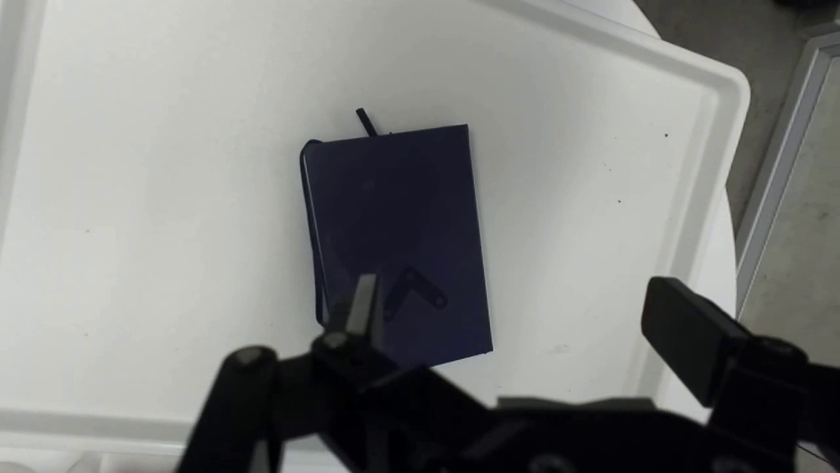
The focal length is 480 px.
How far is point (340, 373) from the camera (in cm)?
10.5
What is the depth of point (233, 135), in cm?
38.8
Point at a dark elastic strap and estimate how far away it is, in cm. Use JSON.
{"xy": [310, 218], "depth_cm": 39.3}
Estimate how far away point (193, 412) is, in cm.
41.0
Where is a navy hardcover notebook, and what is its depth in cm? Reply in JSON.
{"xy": [401, 217], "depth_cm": 41.2}
